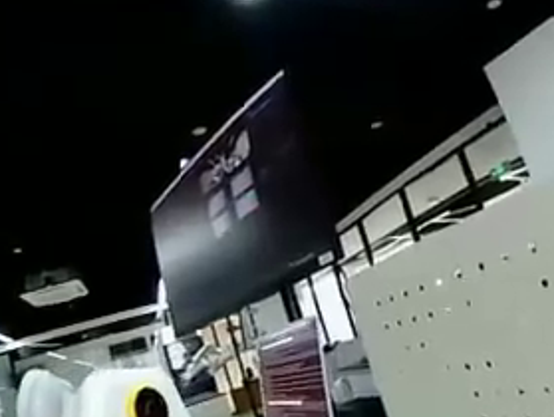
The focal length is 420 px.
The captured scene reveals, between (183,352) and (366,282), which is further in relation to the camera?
(183,352)

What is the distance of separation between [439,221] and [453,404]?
4.185m

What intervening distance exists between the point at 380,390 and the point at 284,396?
18.44 inches

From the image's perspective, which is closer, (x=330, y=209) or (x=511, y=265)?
(x=511, y=265)

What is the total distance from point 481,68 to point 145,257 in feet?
13.479

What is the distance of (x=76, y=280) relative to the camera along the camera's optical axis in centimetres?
483.4

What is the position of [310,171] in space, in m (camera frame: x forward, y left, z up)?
(0.662, -0.052, 0.058)

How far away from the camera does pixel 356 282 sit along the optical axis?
1.524 ft

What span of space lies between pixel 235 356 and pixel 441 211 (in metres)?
2.787

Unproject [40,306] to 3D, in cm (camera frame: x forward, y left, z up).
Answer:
(514.4, 341.4, -115.3)

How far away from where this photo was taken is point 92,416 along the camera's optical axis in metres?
0.151

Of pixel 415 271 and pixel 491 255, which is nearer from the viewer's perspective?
pixel 491 255

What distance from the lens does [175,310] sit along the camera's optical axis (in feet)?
3.358

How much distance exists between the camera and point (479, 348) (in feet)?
0.966

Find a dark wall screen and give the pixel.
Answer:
[243,217]

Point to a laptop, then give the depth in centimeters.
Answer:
[298,386], 79.8 centimeters

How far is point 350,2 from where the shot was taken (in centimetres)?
238.2

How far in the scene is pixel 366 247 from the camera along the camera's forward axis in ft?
17.493

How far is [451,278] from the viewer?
0.319 meters
